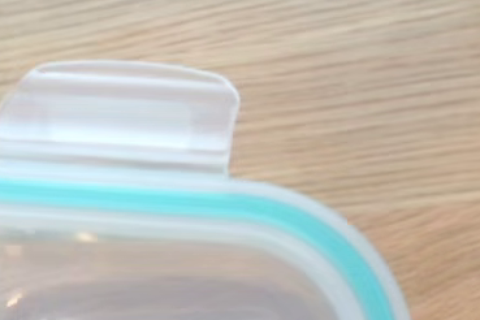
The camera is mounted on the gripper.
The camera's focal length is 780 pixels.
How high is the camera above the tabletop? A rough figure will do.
About 21 centimeters

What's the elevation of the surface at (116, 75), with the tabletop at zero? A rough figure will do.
About 0 centimeters

